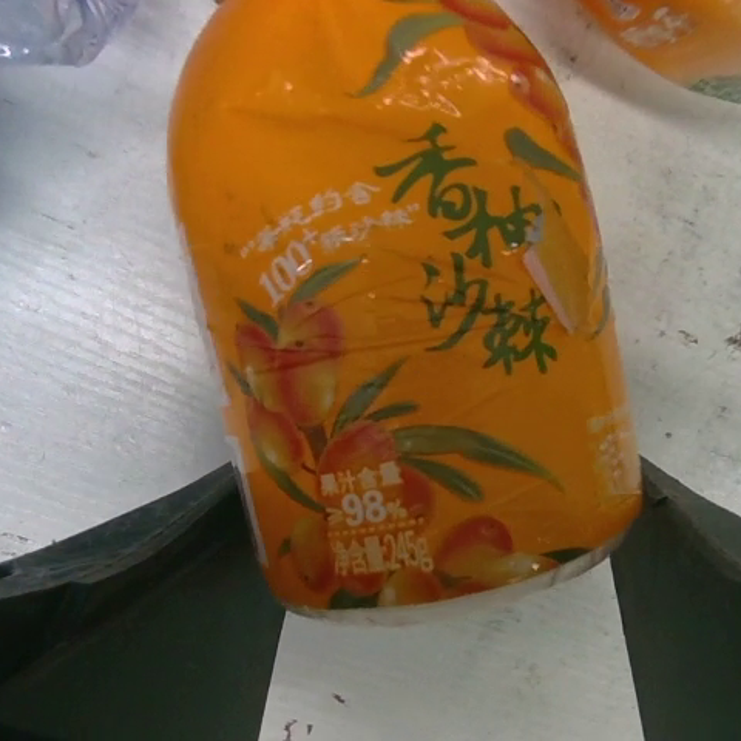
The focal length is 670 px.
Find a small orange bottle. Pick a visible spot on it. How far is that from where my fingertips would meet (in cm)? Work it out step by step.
Where the fingertips would meet: at (448, 455), depth ≈ 14.9 cm
Small orange bottle: at (382, 192), depth ≈ 8.4 cm
Forward = object depth - fingertip depth = 8.4 - 14.9 = -6.5 cm
Right of the fingertips ≈ -0.6 cm
Down from the fingertips ≈ -4.0 cm
Distance = √(forward² + right² + down²) = √((-6.5)² + (-0.6)² + (-4.0)²) = 7.7 cm
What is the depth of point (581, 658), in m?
0.183
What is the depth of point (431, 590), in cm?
8.6
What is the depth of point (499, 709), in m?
0.183
